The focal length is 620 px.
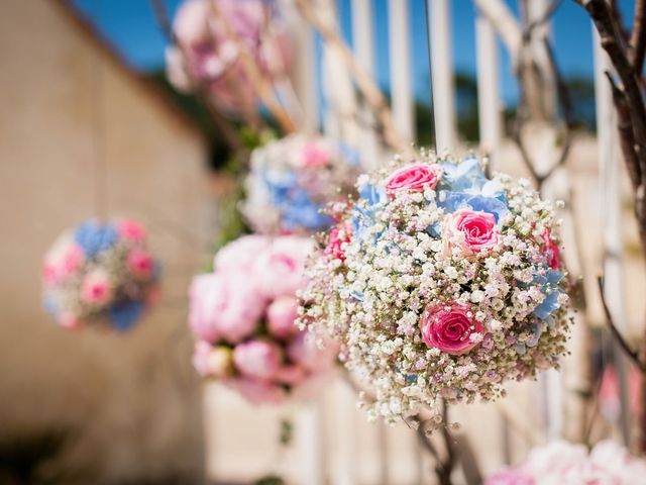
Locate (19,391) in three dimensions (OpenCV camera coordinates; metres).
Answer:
(-0.92, 0.45, 1.88)

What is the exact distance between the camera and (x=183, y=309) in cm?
233

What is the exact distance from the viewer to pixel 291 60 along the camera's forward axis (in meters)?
1.82

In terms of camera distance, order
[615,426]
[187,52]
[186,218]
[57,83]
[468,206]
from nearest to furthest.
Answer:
1. [468,206]
2. [615,426]
3. [187,52]
4. [57,83]
5. [186,218]

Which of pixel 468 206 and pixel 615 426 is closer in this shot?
pixel 468 206

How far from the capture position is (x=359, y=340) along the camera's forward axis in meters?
0.60

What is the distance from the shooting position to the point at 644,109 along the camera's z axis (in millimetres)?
659

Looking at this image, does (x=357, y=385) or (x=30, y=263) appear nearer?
(x=357, y=385)

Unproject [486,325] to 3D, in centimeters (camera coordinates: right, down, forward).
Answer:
(15, 8, 57)

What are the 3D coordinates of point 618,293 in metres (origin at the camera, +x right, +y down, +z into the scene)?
(0.55, 0.10, 1.17)

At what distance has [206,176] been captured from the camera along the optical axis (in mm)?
2611

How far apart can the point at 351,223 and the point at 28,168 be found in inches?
63.2

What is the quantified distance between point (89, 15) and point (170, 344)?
1.17 metres

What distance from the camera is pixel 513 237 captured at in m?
0.57

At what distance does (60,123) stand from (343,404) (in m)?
1.27

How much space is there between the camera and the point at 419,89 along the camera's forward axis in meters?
2.20

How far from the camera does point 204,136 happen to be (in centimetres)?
253

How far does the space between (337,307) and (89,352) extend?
66.4 inches

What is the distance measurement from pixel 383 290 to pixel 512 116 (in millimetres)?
1320

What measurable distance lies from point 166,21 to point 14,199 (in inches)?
35.8

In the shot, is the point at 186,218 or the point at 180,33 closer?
the point at 180,33

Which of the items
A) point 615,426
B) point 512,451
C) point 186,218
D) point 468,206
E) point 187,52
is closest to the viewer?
point 468,206

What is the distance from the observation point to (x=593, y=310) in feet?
7.11
